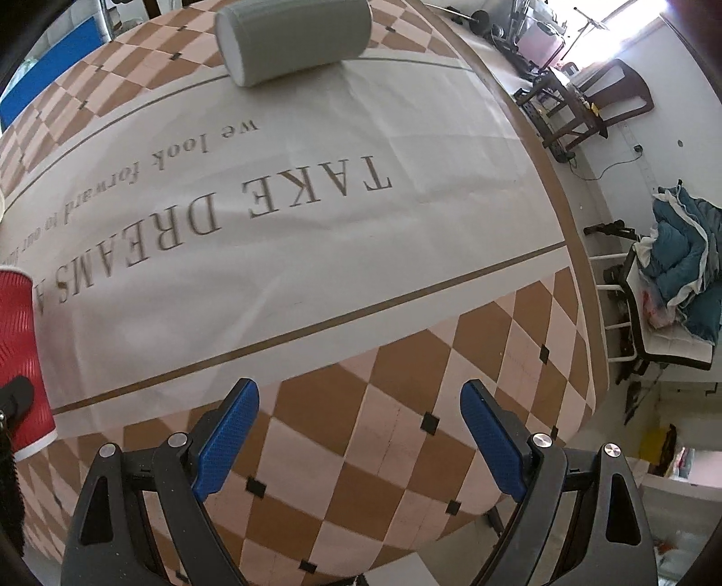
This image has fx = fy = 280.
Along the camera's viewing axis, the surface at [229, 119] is 15.4 centimetres out.
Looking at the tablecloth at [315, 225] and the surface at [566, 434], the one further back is the surface at [566, 434].
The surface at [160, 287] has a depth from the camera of 13.7 centimetres.
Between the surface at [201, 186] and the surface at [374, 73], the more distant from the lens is the surface at [374, 73].
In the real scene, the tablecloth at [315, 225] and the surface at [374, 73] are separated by 16.9 centimetres, point to point.
